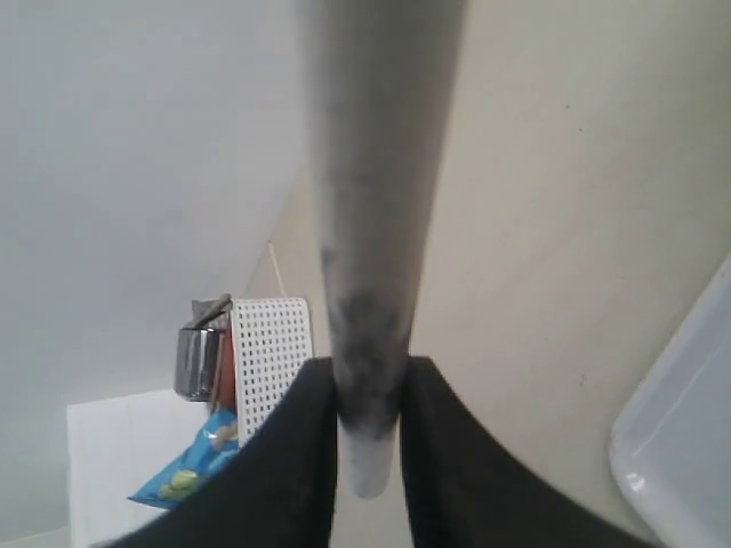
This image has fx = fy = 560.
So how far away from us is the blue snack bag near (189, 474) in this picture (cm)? Around 63.3 cm.
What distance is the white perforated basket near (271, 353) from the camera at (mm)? Around 604 mm.
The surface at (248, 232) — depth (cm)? Around 71.8 cm.
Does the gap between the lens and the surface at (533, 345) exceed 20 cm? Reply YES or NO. YES.
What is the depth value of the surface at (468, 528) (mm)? Around 61 mm.
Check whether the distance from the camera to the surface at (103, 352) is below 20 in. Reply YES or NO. NO.
